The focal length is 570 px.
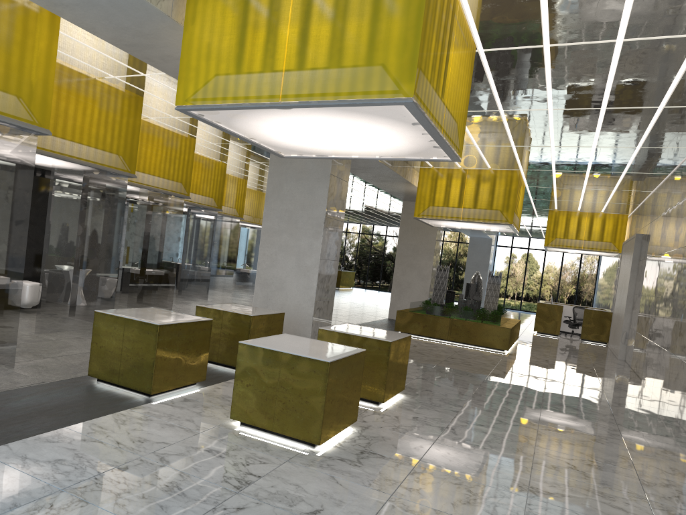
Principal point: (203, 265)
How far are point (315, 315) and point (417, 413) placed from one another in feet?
14.3

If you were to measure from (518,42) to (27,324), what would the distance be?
11241 mm

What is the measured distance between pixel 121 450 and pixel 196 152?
679 inches

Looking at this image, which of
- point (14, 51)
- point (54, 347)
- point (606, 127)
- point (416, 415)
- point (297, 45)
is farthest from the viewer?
point (606, 127)

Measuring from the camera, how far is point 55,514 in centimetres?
479

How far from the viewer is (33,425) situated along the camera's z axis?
6856mm

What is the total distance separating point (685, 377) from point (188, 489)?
1098 cm

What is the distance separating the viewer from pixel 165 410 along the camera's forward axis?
809cm

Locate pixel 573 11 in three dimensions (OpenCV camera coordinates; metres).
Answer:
(4.74, -3.25, 7.32)

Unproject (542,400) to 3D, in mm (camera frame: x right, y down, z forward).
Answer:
(6989, 2774, 11809)

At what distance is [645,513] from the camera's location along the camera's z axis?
20.8ft

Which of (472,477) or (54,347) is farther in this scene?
(54,347)

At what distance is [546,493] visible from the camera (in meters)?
6.61

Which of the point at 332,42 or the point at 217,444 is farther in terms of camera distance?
the point at 217,444

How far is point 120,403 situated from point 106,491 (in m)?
2.84

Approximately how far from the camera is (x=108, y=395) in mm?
8467

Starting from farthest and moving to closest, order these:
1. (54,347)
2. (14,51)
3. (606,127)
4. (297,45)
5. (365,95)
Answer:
(606,127) > (54,347) > (14,51) > (297,45) > (365,95)

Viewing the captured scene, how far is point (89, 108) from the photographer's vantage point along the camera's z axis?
510 inches

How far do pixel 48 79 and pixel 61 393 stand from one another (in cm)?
493

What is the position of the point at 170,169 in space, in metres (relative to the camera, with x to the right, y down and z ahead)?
(-1.07, -3.12, 18.44)

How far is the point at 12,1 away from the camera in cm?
843

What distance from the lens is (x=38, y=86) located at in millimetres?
9013
